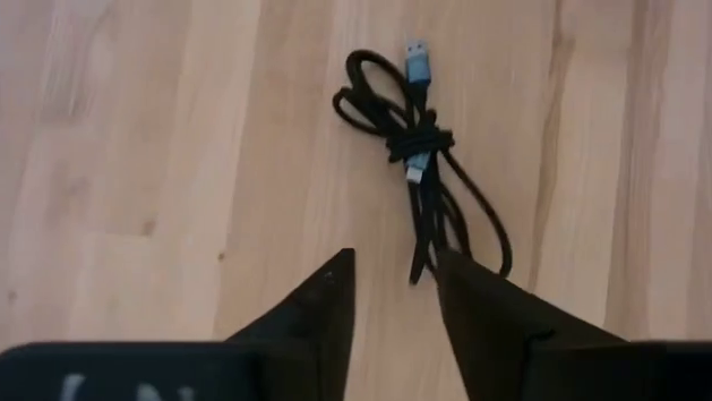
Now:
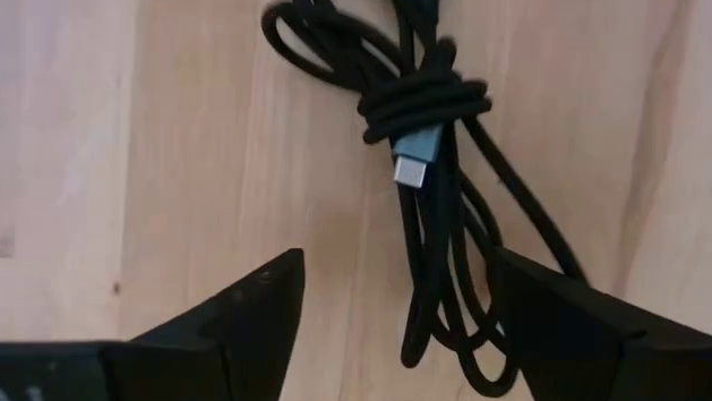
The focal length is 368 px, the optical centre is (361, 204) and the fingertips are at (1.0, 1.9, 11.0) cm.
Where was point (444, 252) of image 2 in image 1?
[431, 220]
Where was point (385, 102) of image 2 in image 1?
[402, 140]
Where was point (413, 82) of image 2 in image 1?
[415, 131]
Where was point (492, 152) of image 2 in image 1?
[458, 168]
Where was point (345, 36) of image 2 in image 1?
[379, 107]
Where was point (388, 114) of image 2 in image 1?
[404, 146]
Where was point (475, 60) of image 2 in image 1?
[447, 120]
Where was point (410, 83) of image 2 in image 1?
[413, 131]
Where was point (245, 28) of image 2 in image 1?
[313, 103]
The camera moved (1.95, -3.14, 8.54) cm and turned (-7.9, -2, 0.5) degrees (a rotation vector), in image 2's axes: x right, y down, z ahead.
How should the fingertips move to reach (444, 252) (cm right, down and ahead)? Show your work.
Same point in image 1: (431, 220)
Lens distortion: small
With the camera's turn undone = (431, 220) rotated by (7.9, 2, -0.5) degrees = (445, 168)
Parallax in y = 168 - 252 = -84 px
Pixels from centre = 168 - 204 = -36 px
Depth = (focal length * move down - pixels from centre * move ahead) / parallax = (368 * (-3.14) - (-36) * 8.54) / (-84) = (-1155.52 - (-307.44)) / (-84) = -848.08 / (-84) = 10.1 cm
Right of the camera = (x - centre x) * depth / focal length = (444 - 361) * 10.1 / 368 = 2.3 cm
Down from the camera = (y - centre y) * depth / focal length = (252 - 204) * 10.1 / 368 = 1.3 cm
Offset = (right, down, depth) - fingertips = (2.3, 1.3, 10.1) - (1.0, 1.9, 11.0) = (1.3, -0.6, -0.9) cm
Between the fingers? yes
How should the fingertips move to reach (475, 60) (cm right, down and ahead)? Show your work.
Same point in image 1: (447, 120)
Lens distortion: small, but the point shifts too little to triangulate reliably
Depth by eye: about 12.7 cm
Right of the camera = (x - centre x) * depth / focal length = (475 - 361) * 12.7 / 368 = 3.9 cm
Down from the camera = (y - centre y) * depth / focal length = (60 - 204) * 12.7 / 368 = -5.0 cm
Offset = (right, down, depth) - fingertips = (3.9, -5.0, 12.7) - (1.0, 1.9, 11.0) = (2.9, -6.9, 1.7) cm
Between the fingers? no
